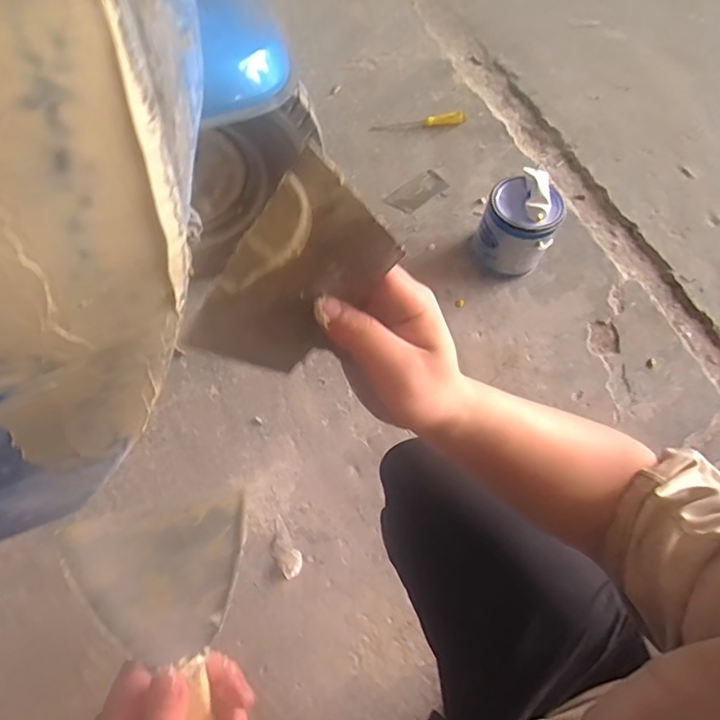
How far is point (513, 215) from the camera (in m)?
1.027
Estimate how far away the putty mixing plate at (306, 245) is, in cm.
27.0
